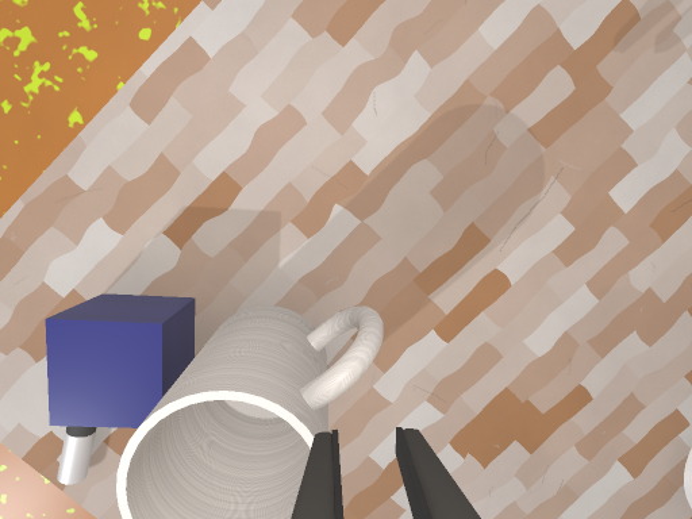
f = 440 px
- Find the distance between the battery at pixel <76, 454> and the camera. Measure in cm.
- 23.3 centimetres.
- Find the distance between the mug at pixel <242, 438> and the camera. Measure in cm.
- 22.2 centimetres.
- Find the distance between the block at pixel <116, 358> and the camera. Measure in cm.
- 19.1 centimetres.
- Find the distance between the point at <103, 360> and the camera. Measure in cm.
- 19.1 centimetres.
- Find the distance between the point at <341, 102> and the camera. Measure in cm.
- 22.7 centimetres.
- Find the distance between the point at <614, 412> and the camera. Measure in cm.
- 26.0 centimetres.
